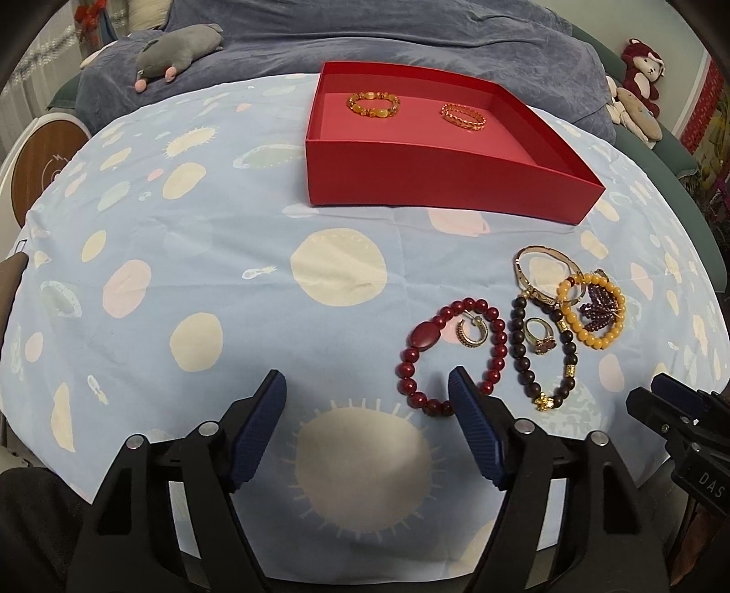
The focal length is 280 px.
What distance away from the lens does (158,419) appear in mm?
102

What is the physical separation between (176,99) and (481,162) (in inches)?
20.19

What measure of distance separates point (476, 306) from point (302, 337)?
3.73 inches

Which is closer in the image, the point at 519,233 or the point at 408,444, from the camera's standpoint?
the point at 408,444

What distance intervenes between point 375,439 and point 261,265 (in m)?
0.110

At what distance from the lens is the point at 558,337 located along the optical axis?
0.473ft

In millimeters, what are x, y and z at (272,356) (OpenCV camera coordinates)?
(-44, 29, 127)

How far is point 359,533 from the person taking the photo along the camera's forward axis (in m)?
0.089

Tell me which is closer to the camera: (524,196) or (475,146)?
(524,196)

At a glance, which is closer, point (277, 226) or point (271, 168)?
point (277, 226)

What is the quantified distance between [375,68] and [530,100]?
0.815 m

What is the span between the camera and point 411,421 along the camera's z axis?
0.384 ft

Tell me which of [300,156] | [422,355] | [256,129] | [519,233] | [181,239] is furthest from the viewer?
[256,129]

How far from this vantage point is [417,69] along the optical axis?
26.7 centimetres

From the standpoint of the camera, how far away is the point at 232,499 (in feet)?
0.297

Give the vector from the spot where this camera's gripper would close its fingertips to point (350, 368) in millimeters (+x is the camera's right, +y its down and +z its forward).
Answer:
(-7, -1, -3)

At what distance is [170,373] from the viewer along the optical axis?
11.6cm

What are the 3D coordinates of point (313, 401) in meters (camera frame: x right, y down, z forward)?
(-0.023, 0.047, 0.119)

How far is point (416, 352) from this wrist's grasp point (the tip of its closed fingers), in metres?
0.026

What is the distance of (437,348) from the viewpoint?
13.7 centimetres

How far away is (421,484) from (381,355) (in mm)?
65

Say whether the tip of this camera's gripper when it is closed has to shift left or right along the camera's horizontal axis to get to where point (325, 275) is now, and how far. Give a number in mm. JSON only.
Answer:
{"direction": "left", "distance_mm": 21}

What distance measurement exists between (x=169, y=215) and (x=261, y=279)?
10.8 centimetres

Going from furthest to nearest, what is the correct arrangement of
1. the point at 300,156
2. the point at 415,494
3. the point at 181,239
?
1. the point at 300,156
2. the point at 181,239
3. the point at 415,494

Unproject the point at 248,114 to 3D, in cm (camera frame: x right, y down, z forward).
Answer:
(-13.6, -21.1, 25.5)

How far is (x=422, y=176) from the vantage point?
6.36 inches

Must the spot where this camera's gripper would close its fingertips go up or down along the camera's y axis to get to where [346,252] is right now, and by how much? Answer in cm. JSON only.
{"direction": "up", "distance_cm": 6.0}
